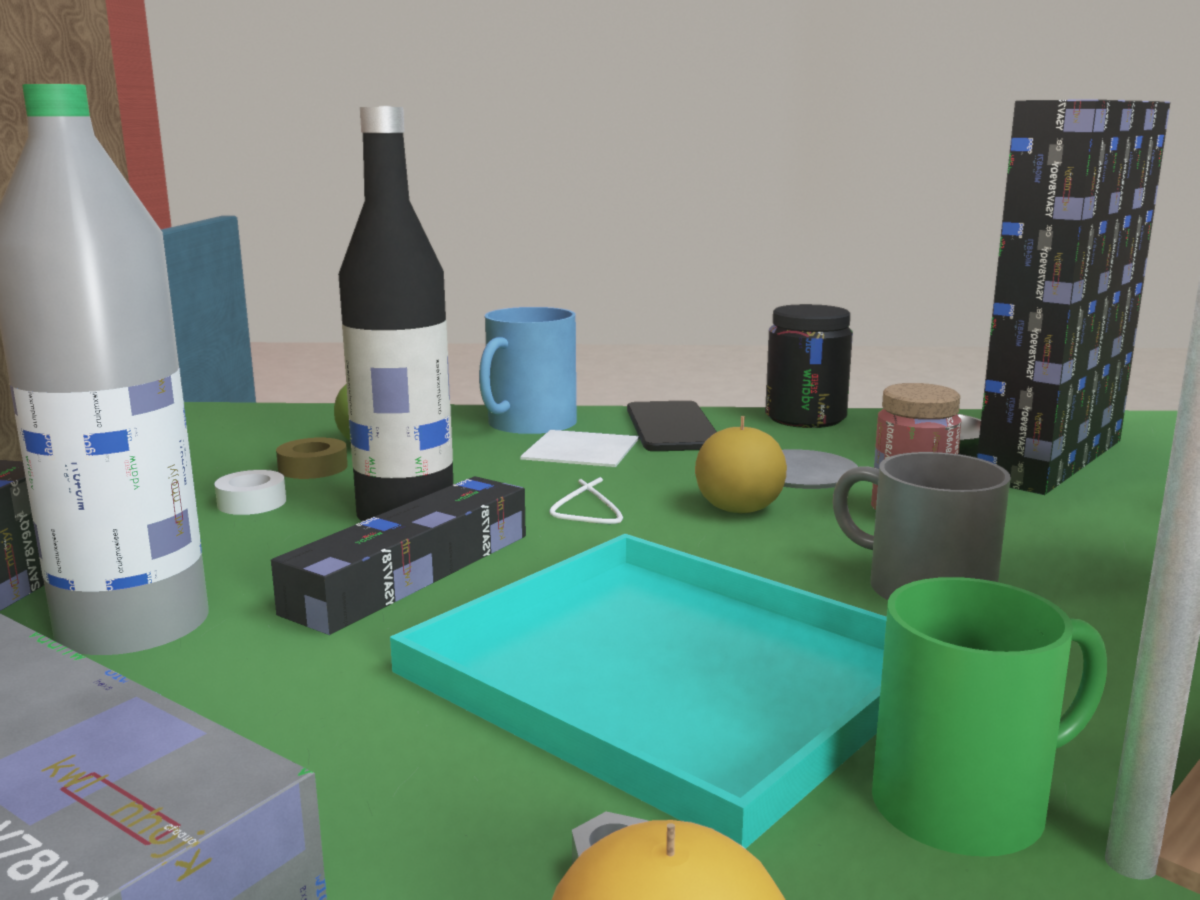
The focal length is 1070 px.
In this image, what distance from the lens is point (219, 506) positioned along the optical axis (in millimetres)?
838

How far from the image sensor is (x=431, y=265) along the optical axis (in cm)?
76.6

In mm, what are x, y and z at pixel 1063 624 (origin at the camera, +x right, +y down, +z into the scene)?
(193, 73, 445)

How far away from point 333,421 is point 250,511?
26.5 cm

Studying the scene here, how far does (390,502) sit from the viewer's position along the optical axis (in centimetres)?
79.6

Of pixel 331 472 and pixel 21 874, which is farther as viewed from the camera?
pixel 331 472

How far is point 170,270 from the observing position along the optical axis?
1.982m

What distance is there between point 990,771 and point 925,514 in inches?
9.29

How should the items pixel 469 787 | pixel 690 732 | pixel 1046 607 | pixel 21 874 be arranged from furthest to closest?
pixel 690 732 → pixel 469 787 → pixel 1046 607 → pixel 21 874

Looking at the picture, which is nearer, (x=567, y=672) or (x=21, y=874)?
(x=21, y=874)

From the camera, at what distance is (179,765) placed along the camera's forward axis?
407 mm

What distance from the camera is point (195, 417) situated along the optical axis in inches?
43.29

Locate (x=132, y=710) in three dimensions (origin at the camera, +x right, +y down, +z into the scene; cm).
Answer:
(-19.4, 10.8, 44.5)

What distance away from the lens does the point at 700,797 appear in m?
0.456

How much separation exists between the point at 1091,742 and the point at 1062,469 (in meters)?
0.409

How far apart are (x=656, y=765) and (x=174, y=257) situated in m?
1.804

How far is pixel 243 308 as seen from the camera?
2.340 m
